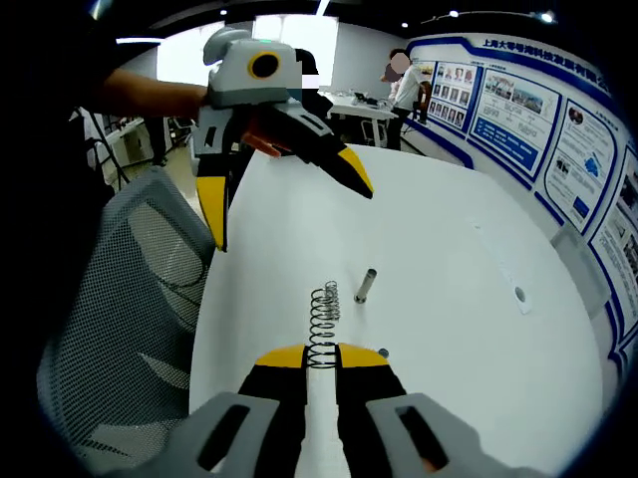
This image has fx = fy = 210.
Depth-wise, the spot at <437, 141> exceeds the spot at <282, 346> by 2520 mm.
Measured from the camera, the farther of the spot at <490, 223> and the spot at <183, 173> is the spot at <183, 173>.
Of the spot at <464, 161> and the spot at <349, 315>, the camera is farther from the spot at <464, 161>.
